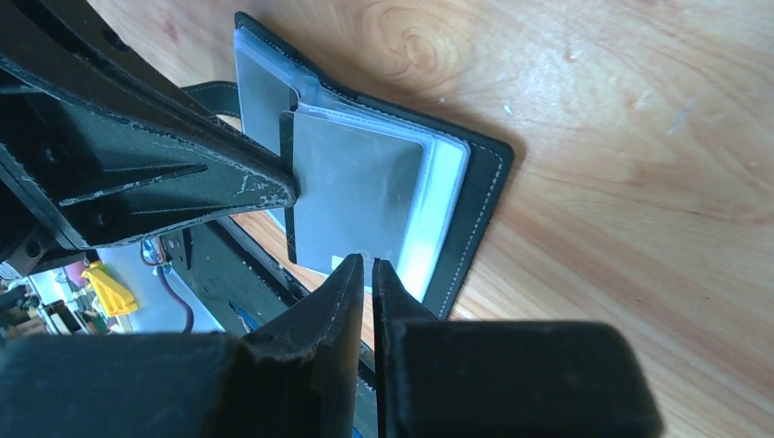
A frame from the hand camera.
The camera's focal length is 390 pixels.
can u tell if the black bifold card holder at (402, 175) is left or right of gripper
Answer: right
What's the remaining forward stroke to the black bifold card holder, in millimetres? Just the number.
Answer: 24
